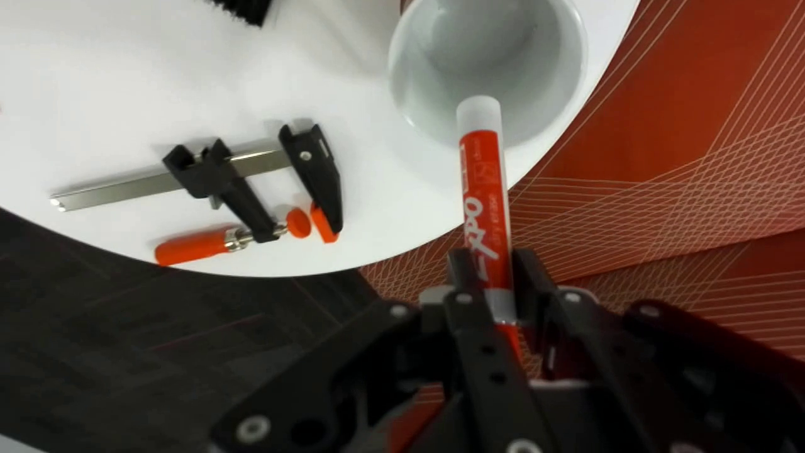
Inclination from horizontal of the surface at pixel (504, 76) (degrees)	82
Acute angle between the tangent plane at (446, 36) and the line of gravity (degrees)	87
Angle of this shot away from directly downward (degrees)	43
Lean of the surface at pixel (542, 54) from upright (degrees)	5
